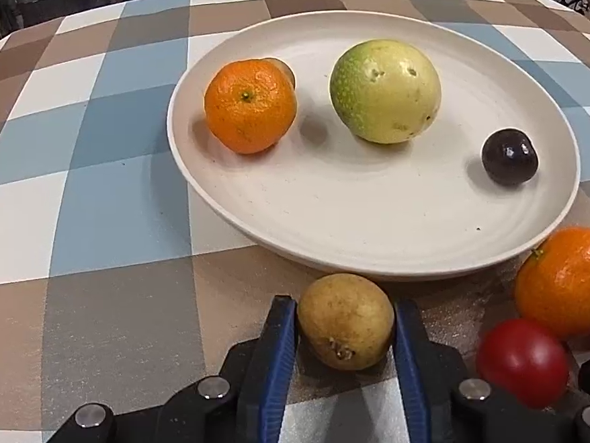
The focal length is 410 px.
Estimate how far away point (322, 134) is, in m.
0.232
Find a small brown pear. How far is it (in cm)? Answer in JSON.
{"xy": [347, 320], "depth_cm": 11.6}
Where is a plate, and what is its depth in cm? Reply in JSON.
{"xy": [222, 212], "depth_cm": 15.1}
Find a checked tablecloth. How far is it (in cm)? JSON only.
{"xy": [20, 198], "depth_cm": 18.3}
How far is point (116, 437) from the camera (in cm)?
6.3
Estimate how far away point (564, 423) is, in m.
0.067
